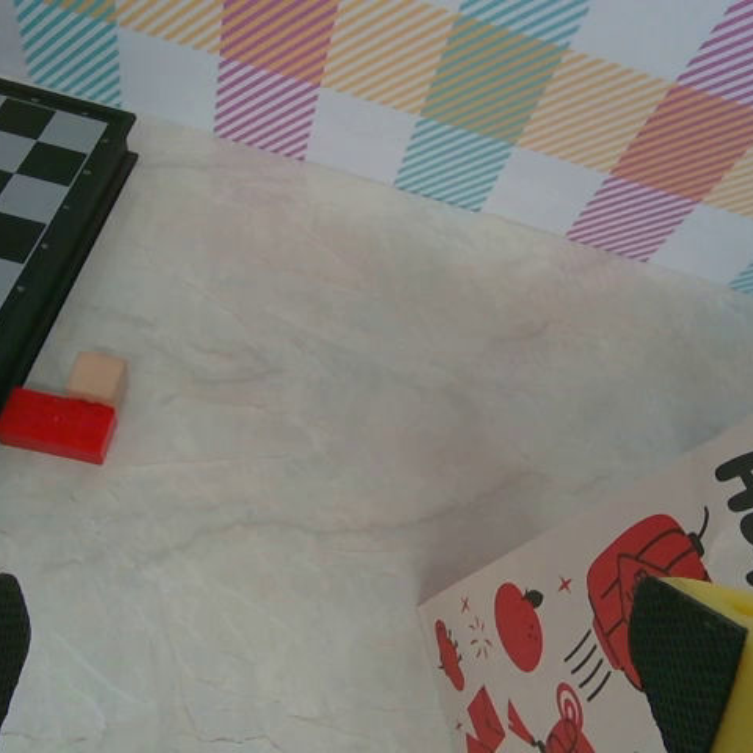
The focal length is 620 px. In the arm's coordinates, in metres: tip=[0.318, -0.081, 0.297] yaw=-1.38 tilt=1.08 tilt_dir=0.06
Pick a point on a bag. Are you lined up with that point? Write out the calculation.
Bag: at (543, 640)
Where the gripper would land, going straight down: (201, 749)
Offset right in the picture ~ 0.129 m
Offset up in the picture ~ 0.031 m
Picture right, in the arm's axes = (cos(yaw), sin(yaw)) = (cos(-1.38), sin(-1.38)) = (0.190, -0.982)
Picture up, in the arm's axes = (-sin(yaw), cos(yaw)) = (0.982, 0.190)
Move = offset right * picture right + offset up * picture up = 0.129 * (0.190, -0.982) + 0.031 * (0.982, 0.190) = (0.055, -0.121) m
Target = tip + move = (0.318, -0.081) + (0.055, -0.121) = (0.373, -0.202) m
Distance to move = sqrt(0.055**2 + (-0.121)**2) = 0.133 m
Lined up (within 0.02 m)? 0.133 >= 0.02, so no
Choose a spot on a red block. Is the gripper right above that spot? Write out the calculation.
Red block: at (58, 424)
Where the gripper would land, going straight down: (201, 749)
Offset right in the picture ~ -0.104 m
Offset up in the picture ~ 0.167 m
Picture right, in the arm's axes = (cos(yaw), sin(yaw)) = (cos(-1.38), sin(-1.38)) = (0.190, -0.982)
Picture up, in the arm's axes = (-sin(yaw), cos(yaw)) = (0.982, 0.190)
Move = offset right * picture right + offset up * picture up = -0.104 * (0.190, -0.982) + 0.167 * (0.982, 0.190) = (0.144, 0.134) m
Target = tip + move = (0.318, -0.081) + (0.144, 0.134) = (0.462, 0.053) m
Distance to move = sqrt(0.144**2 + 0.134**2) = 0.197 m
Lined up (within 0.02 m)? 0.197 >= 0.02, so no
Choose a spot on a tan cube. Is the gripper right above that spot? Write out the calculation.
Tan cube: at (99, 377)
Where the gripper would land, going straight down: (201, 749)
Offset right in the picture ~ -0.085 m
Offset up in the picture ~ 0.197 m
Picture right, in the arm's axes = (cos(yaw), sin(yaw)) = (cos(-1.38), sin(-1.38)) = (0.190, -0.982)
Picture up, in the arm's axes = (-sin(yaw), cos(yaw)) = (0.982, 0.190)
Move = offset right * picture right + offset up * picture up = -0.085 * (0.190, -0.982) + 0.197 * (0.982, 0.190) = (0.177, 0.121) m
Target = tip + move = (0.318, -0.081) + (0.177, 0.121) = (0.495, 0.040) m
Distance to move = sqrt(0.177**2 + 0.121**2) = 0.214 m
Lined up (within 0.02 m)? 0.214 >= 0.02, so no
